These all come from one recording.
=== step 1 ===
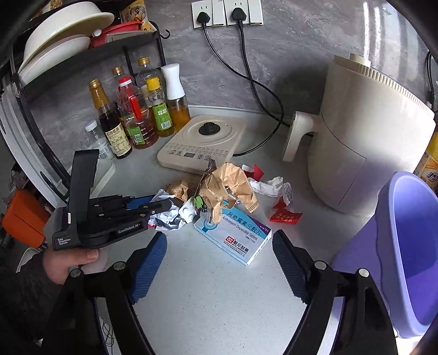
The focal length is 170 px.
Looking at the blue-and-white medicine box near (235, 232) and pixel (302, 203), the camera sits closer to the blue-and-white medicine box near (235, 232).
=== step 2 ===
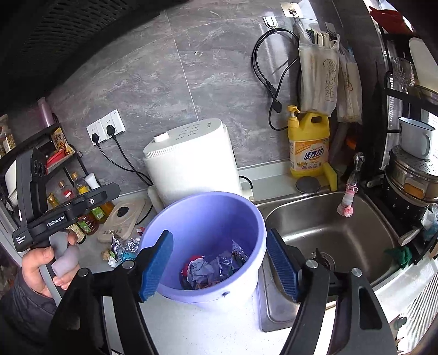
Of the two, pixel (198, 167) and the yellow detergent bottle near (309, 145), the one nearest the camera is pixel (198, 167).
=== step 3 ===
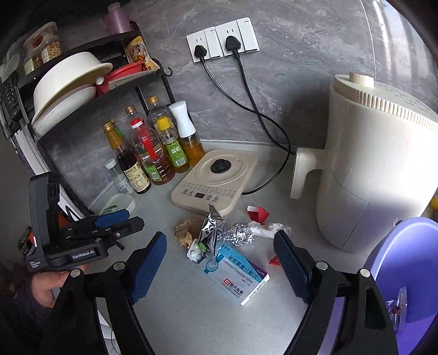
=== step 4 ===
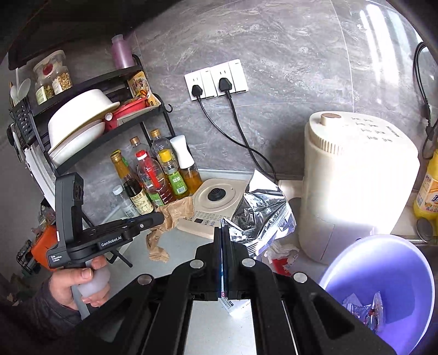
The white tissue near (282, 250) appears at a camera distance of 32.7 centimeters.
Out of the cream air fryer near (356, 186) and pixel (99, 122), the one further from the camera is pixel (99, 122).
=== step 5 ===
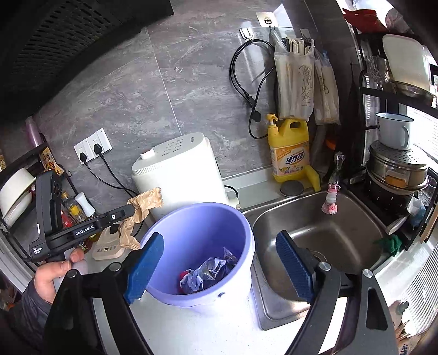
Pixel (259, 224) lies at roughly 48.1 centimeters from the camera.
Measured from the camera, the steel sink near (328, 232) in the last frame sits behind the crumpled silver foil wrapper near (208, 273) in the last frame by 21.3 centimeters.
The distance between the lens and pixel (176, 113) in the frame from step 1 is 44.5 centimeters.
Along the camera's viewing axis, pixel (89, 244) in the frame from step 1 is 12.8 centimeters out.
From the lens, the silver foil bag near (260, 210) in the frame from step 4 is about 14.8 centimeters away.
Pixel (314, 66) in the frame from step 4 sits 25.0 centimeters from the camera.
